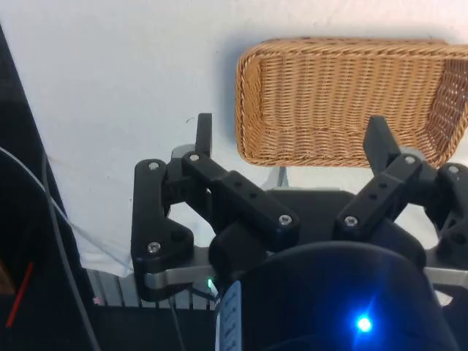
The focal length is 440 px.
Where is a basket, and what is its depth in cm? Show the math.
Location: (344, 99)
Edge pixels: (351, 38), (351, 166)
Size in the image = 166 − 38 = 128 px
True size ≈ 18.0 cm
Distance from the camera = focal length × true size / size in the image = 440 × 18.0 / 128 = 61.9 cm
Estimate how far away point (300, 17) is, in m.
0.544
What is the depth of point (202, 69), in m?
0.599
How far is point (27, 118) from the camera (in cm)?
68.5
